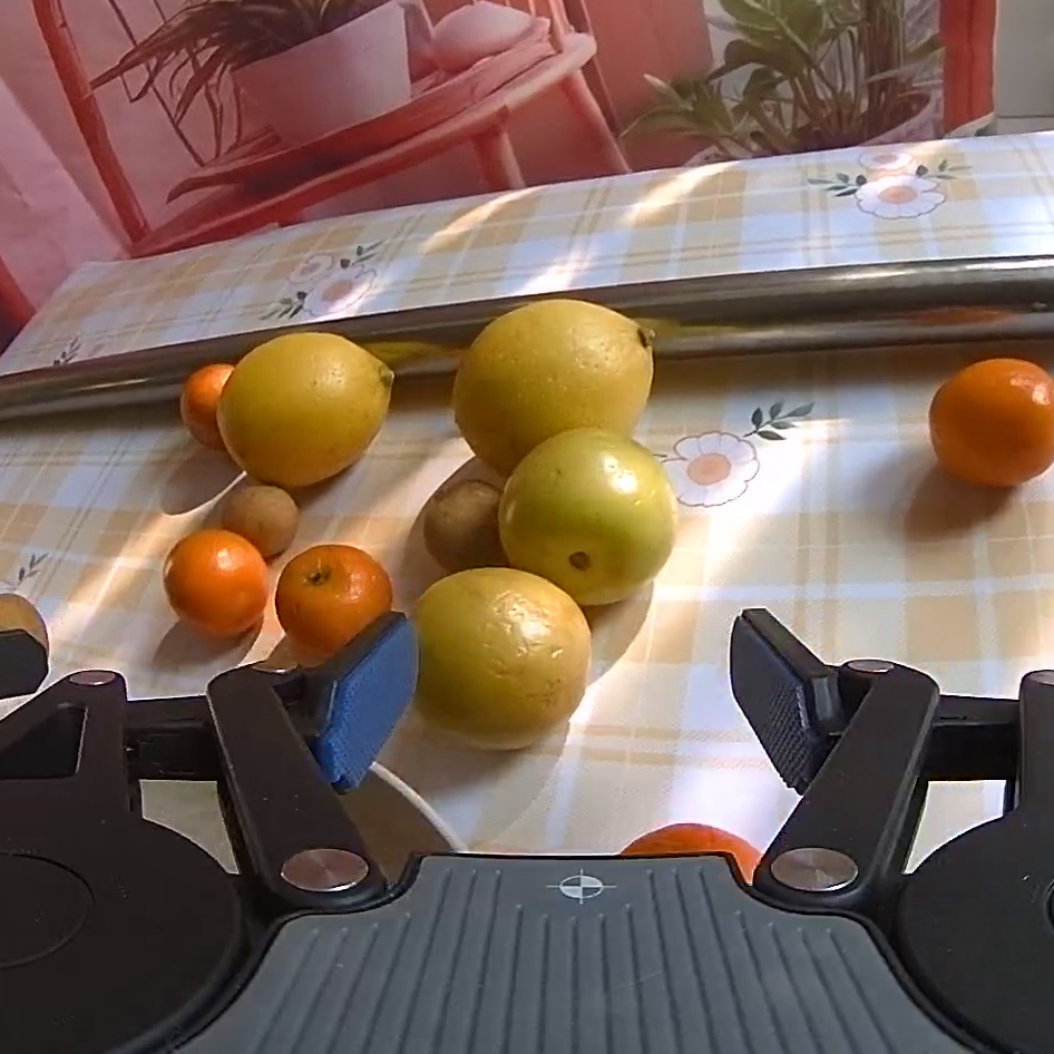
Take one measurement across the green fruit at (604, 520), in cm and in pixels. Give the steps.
Physical size ≈ 4.5 cm
Edge pixels: (516, 469), (667, 557)
Apparent size = √((667 − 516)² + (557 − 469)²) = 175 px
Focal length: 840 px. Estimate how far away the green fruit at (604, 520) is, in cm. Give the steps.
Distance from the camera = focal length × physical size ÷ apparent size = 840 × 4.5 ÷ 175 = 21.6 cm
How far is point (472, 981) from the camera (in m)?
0.046
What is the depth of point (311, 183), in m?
0.637
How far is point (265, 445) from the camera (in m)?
0.270
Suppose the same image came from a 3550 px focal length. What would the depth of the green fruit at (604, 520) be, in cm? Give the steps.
Distance from the camera = focal length × physical size ÷ apparent size = 3550 × 4.5 ÷ 175 = 91.3 cm
